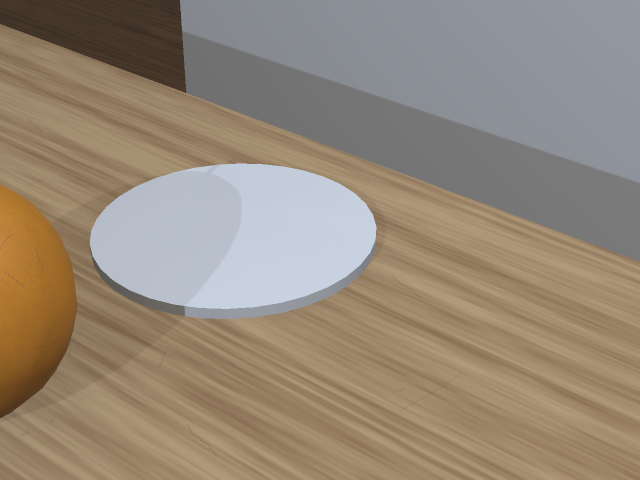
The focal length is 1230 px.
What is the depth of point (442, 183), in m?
0.925
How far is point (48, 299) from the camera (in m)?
0.330
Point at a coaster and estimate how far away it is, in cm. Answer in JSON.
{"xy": [233, 241], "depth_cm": 43.2}
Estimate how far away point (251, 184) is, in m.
0.469
